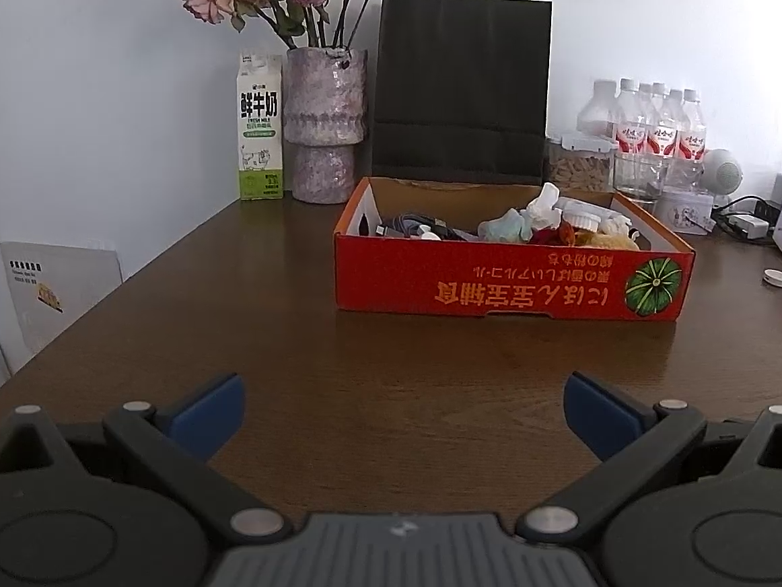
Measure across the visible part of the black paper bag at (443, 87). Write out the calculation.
Physical size: about 25.0 cm
Opposite edges: (376, 84), (547, 93)
Apparent size = sqrt((547 - 376)^2 + (93 - 84)^2) = 171 px
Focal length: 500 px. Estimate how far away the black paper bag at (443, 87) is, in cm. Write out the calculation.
Distance from the camera = focal length * physical size / apparent size = 500 * 25.0 / 171 = 73.1 cm
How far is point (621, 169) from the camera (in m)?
0.74
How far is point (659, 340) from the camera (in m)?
0.40
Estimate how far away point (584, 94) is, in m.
0.79
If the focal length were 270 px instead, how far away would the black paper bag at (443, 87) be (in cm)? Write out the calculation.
Distance from the camera = focal length * physical size / apparent size = 270 * 25.0 / 171 = 39.5 cm
